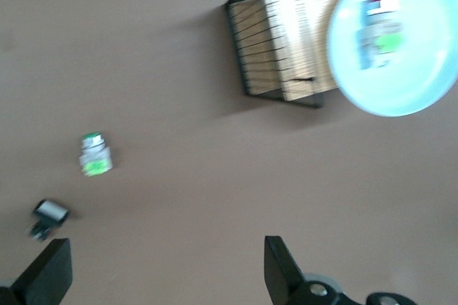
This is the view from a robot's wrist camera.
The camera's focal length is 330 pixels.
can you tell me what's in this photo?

a plain brownish-grey surface with a small clear bottle, a small dark object, a wire-framed basket and a light blue plate, with black gripper parts along the bottom edge.

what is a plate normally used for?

serving or holding food

Given the gripper's current pointing direction, how far ahead of the fingertips is the plate located at 416,84?

About 27.0 cm

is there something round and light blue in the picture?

yes, there's a round light blue dish at the top right.

What planar nudge makes the fingers point straight at the plate located at 416,84?

30.6 cm to the right and 8.7 cm up

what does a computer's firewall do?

blocks unwanted network traffic

